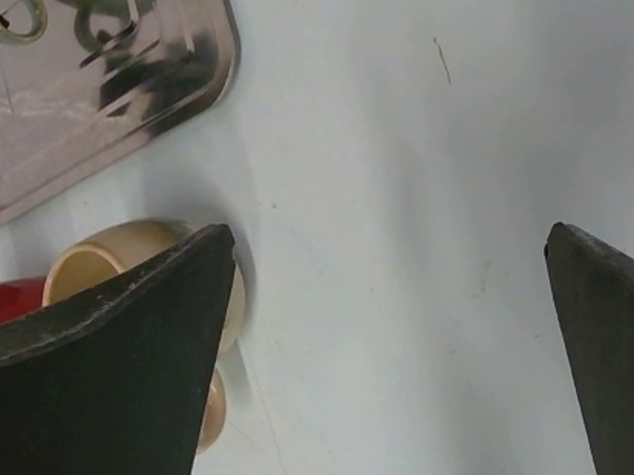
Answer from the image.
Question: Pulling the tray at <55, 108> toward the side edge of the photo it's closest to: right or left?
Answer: left

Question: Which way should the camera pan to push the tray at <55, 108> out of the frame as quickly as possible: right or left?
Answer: right

